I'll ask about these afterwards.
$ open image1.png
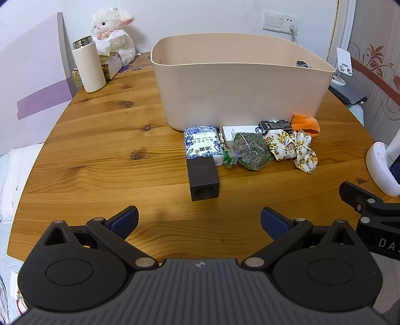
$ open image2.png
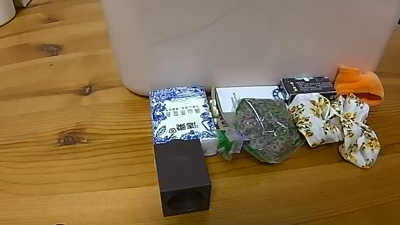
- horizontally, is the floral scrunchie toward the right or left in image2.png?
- Right
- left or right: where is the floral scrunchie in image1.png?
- Right
